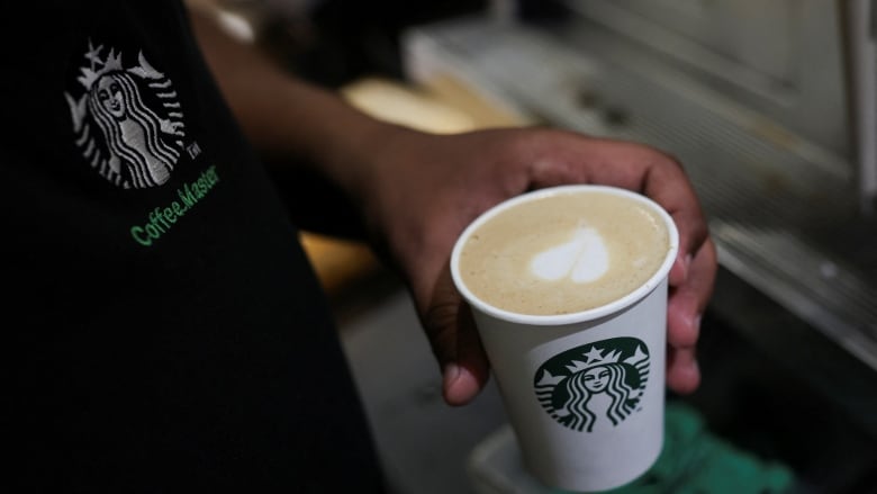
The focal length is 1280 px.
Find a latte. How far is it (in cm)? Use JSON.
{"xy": [562, 250], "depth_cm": 52.7}
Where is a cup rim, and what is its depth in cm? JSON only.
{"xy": [577, 314], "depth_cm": 49.1}
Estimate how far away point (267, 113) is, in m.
0.701
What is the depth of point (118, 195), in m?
0.477
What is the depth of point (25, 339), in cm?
46.3
